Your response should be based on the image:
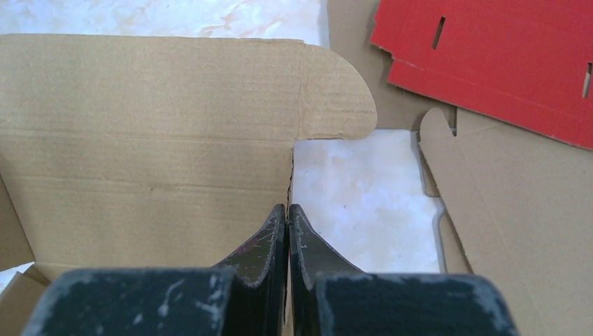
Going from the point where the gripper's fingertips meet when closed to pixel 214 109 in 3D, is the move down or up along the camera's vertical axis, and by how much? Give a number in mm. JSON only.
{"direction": "up", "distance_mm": 51}

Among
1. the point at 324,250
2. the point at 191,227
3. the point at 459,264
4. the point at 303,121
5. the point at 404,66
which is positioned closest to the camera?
the point at 324,250

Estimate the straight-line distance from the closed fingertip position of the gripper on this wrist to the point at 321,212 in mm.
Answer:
93

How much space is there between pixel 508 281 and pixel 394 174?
10.6 centimetres

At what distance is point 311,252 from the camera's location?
8.9cm

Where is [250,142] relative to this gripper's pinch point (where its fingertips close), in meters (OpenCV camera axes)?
(-0.020, -0.035, 0.009)

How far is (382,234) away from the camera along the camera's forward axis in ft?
0.756

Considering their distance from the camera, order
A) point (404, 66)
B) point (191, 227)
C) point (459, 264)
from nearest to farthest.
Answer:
1. point (191, 227)
2. point (459, 264)
3. point (404, 66)

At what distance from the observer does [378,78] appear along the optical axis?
25.9 centimetres

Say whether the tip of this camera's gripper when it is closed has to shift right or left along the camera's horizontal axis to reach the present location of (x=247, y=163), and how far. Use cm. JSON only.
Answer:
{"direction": "left", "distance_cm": 2.2}

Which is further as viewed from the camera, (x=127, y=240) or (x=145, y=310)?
(x=127, y=240)

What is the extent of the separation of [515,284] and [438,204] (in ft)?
0.234

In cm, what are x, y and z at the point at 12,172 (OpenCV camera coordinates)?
(-16.4, 0.1, 17.2)

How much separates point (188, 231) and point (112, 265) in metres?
0.058

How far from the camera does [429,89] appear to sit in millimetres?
241

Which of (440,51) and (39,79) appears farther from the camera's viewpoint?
(440,51)

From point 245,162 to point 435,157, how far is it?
154 mm

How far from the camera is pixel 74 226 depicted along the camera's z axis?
182 millimetres

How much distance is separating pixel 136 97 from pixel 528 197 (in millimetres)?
271

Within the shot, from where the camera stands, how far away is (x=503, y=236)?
8.48 inches

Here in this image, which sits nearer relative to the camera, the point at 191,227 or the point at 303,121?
the point at 303,121

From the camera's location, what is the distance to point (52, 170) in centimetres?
17.1

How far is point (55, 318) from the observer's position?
0.101 ft

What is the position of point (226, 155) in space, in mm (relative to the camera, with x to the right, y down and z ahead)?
(-38, -8, 161)

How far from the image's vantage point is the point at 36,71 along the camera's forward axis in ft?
0.509

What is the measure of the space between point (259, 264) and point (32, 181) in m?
0.173

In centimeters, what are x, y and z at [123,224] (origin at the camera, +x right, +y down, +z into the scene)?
(-10.4, 3.2, 18.0)
